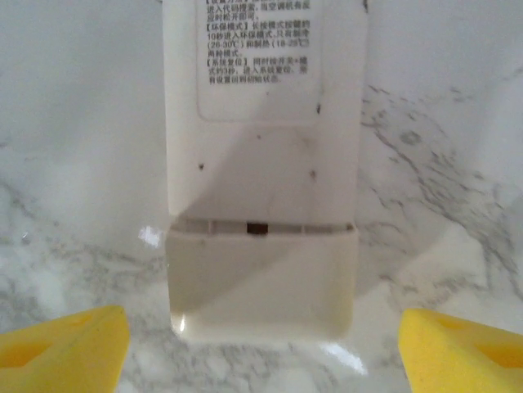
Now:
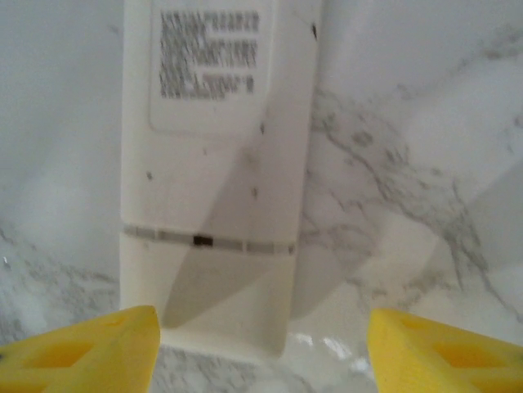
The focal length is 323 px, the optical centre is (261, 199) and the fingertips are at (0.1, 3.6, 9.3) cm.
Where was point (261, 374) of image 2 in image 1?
[285, 362]
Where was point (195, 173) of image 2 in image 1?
[250, 161]
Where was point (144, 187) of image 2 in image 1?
[195, 177]
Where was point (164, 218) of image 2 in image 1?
[217, 207]
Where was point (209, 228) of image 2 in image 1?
[265, 214]
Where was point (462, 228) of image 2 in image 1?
[497, 232]
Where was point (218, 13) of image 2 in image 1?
out of view
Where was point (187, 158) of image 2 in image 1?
[243, 145]
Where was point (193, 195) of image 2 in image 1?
[245, 183]
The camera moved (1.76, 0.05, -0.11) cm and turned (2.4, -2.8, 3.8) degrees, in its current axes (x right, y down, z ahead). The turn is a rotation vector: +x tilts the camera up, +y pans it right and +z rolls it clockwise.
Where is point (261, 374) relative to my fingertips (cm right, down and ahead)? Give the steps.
Same point in image 1: (285, 362)
Lens distortion: small
With the camera's turn undone = (285, 362) rotated by (-2.4, 2.8, -3.8) degrees = (313, 378)
Shift in x = 313 − 261 = 52 px
Pixels from centre = 313 − 261 = 52 px
Depth = (focal length × move right − pixels from centre × move ahead) ÷ shift = (323 × 1.76 − 52 × (-0.11)) ÷ 52 = (568.48 − (-5.72)) ÷ 52 = 574.2 ÷ 52 = 11.0 cm
Right of the camera = (x − centre x) × depth ÷ focal length = (261 − 261) × 11.0 ÷ 323 = 0.0 cm
Down from the camera = (y − centre y) × depth ÷ focal length = (374 − 199) × 11.0 ÷ 323 = 6.0 cm
Offset = (right, down, depth) − fingertips = (0.0, 6.0, 11.0) − (0.1, 3.6, 9.3) = (-0.1, 2.4, 1.7) cm
Between the fingers? no
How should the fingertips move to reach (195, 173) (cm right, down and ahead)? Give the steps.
Same point in image 1: (250, 161)
Lens distortion: small
With the camera's turn undone = (250, 161) rotated by (-2.4, 2.8, -3.8) degrees = (264, 175)
Shift in x = 264 − 195 = 69 px
Pixels from centre = 264 − 261 = 3 px
Depth = (focal length × move right − pixels from centre × move ahead) ÷ shift = (323 × 1.76 − 3 × (-0.11)) ÷ 69 = (568.48 − (-0.33)) ÷ 69 = 568.81 ÷ 69 = 8.2 cm
Right of the camera = (x − centre x) × depth ÷ focal length = (195 − 261) × 8.2 ÷ 323 = -1.7 cm
Down from the camera = (y − centre y) × depth ÷ focal length = (173 − 199) × 8.2 ÷ 323 = -0.7 cm
Offset = (right, down, depth) − fingertips = (-1.7, -0.7, 8.2) − (0.1, 3.6, 9.3) = (-1.8, -4.3, -1.1) cm
Between the fingers? no
